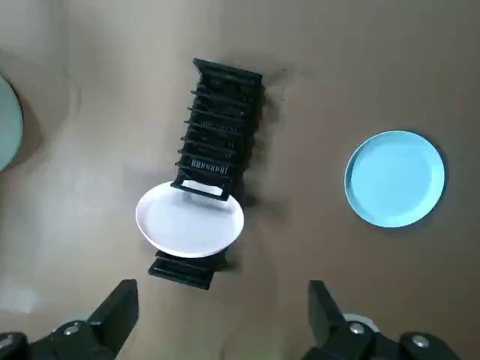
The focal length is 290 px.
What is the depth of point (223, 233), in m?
0.497
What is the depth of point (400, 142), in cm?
54.6
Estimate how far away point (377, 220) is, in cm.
56.7
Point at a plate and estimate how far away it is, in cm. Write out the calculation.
Location: (395, 170)
Endpoints: (344, 178), (444, 178)
Apparent span = 444 - 344 = 100 px
Actual span ≈ 18.3 cm
Distance from the camera = focal length × actual span / apparent span = 290 × 18.3 / 100 = 53.1 cm
